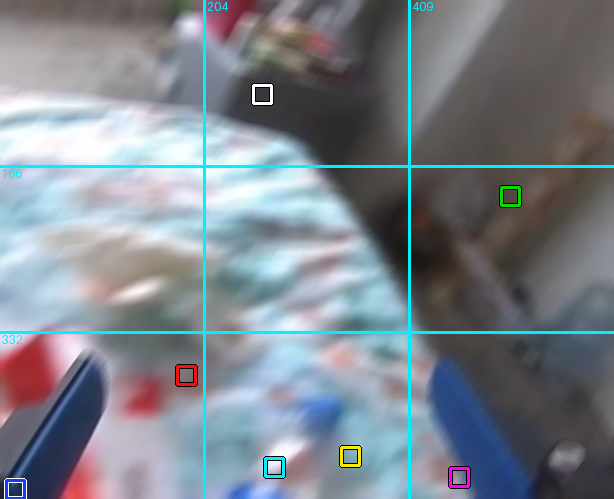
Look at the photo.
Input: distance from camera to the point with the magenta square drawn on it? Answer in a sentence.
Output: The camera depth at the point with the magenta square drawn on it is 0.383 meters.
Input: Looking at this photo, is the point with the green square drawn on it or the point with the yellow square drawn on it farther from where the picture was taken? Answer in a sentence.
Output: Comparing the point with the green square drawn on it with the point with the yellow square drawn on it, the object at greater depth is the point with the green square drawn on it.
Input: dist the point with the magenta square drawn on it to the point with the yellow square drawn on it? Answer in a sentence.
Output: The 3D distance between the point with the magenta square drawn on it and the point with the yellow square drawn on it comes to 0.127 meters.
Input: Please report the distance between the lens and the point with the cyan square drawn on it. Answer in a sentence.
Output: Relative to the camera, the point with the cyan square drawn on it sits at a depth of 0.300 meters.
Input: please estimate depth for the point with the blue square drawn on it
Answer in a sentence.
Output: The camera's distance to the point with the blue square drawn on it comes out to 0.061 meters.
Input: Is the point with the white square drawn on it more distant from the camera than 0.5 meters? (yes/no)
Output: yes
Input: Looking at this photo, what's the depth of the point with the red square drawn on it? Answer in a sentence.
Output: The point with the red square drawn on it is at a depth of 0.333 meters.
